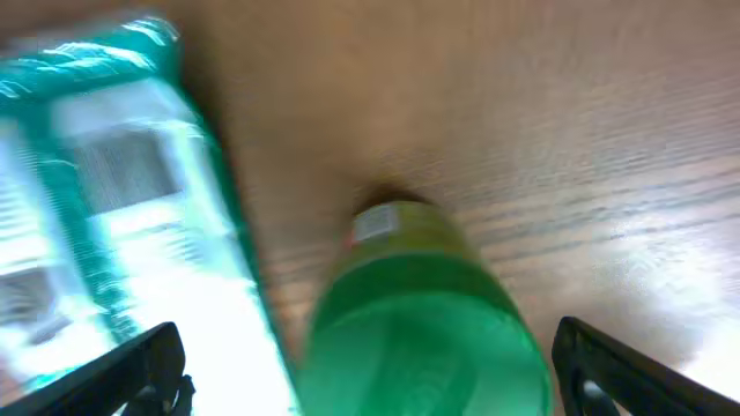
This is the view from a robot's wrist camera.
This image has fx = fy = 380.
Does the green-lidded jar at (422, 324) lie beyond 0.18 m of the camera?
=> no
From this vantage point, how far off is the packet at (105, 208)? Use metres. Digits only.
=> 0.154
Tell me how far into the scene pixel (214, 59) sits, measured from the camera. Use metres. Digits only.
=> 0.156
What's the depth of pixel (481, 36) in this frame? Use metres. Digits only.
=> 0.153
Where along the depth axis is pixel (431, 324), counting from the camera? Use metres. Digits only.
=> 0.090
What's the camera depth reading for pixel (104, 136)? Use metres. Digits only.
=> 0.149
